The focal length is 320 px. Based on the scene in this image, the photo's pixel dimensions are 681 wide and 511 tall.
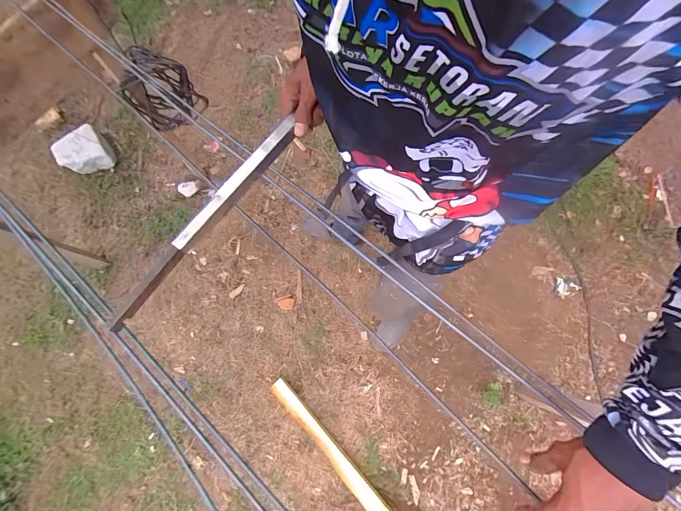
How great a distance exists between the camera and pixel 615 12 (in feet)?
0.458

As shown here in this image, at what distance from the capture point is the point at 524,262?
4.206 feet

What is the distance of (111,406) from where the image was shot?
1.197 m

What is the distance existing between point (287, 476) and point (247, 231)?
943 millimetres

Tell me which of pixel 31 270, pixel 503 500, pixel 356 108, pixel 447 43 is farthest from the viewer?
pixel 31 270

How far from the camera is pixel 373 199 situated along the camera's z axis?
1.685 ft

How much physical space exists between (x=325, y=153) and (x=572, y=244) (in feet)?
3.711

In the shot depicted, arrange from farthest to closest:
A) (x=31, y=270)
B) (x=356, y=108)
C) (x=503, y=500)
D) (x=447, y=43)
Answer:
1. (x=31, y=270)
2. (x=503, y=500)
3. (x=356, y=108)
4. (x=447, y=43)

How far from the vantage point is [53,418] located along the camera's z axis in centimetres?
118.1

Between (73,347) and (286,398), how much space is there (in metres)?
0.870

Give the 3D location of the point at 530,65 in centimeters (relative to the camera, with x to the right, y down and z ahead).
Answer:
(10.5, -10.5, 17.6)

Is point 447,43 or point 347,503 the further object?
point 347,503

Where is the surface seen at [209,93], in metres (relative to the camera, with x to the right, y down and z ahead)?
(-0.630, -0.783, 1.531)

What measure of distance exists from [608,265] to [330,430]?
129.3 cm

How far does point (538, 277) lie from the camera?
1274 mm

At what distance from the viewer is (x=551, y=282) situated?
1270mm

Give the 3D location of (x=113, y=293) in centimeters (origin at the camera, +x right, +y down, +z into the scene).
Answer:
(-90.0, 15.2, 126.1)

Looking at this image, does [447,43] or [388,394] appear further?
[388,394]

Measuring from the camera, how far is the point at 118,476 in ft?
3.695

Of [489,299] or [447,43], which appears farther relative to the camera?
[489,299]

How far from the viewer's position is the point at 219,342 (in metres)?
1.258

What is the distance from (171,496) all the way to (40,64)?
131.3 centimetres

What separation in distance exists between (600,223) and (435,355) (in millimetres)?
935
